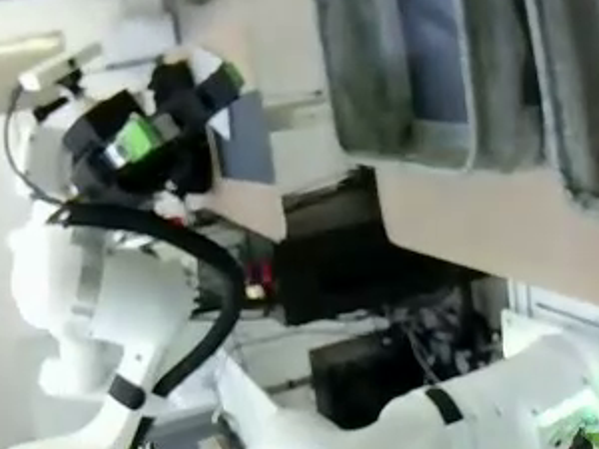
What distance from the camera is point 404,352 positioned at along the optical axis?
2979mm

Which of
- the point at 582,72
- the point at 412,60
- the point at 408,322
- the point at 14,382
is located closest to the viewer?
the point at 582,72

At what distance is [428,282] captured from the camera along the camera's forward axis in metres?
2.070

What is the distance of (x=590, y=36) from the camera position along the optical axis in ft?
1.572

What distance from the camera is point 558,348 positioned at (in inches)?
33.36

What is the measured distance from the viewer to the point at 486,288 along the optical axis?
238.1cm

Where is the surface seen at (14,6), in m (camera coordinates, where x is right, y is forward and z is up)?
(-2.346, 5.584, 1.824)

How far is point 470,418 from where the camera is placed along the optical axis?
77.3 cm

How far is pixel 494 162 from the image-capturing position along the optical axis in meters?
0.575

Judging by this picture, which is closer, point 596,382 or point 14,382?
point 596,382

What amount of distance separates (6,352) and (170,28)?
121.60 inches

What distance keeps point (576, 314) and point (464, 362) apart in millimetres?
1858

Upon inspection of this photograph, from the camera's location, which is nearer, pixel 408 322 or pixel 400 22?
pixel 400 22

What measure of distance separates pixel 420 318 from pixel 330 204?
970 mm

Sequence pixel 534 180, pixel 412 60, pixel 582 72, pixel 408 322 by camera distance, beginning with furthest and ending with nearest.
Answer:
pixel 408 322
pixel 412 60
pixel 534 180
pixel 582 72

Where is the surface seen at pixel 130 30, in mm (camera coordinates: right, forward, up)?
(-1426, 5968, 1652)

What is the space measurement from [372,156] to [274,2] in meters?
3.109

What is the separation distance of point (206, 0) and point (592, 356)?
15.420 ft

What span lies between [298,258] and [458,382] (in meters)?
1.076

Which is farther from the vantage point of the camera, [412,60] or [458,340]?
[458,340]

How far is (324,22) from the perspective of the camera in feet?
2.599

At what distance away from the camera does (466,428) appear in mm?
768

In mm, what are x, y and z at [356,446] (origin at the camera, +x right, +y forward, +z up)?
(59, 735, -229)
